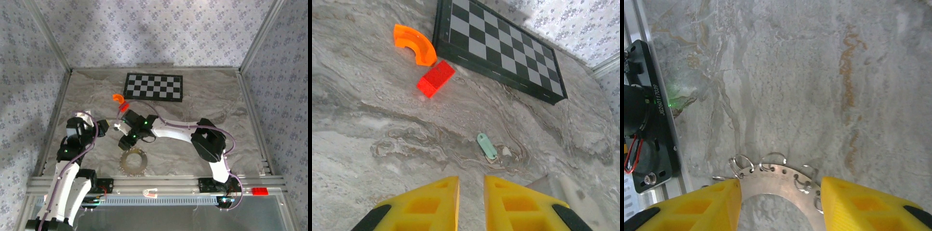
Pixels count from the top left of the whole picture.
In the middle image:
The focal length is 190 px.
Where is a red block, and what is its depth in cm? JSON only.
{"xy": [435, 78], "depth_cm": 29.2}
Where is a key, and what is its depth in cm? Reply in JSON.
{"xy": [486, 146], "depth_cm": 32.4}
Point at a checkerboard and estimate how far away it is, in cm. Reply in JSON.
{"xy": [499, 48], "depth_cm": 40.7}
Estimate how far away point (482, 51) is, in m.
0.367
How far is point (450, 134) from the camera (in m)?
0.301
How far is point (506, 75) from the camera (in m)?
0.402
